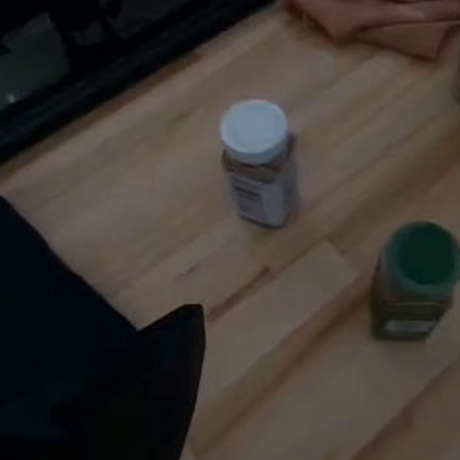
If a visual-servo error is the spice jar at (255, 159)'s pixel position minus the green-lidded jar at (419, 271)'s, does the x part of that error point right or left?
Left
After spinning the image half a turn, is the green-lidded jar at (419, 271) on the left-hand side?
Yes
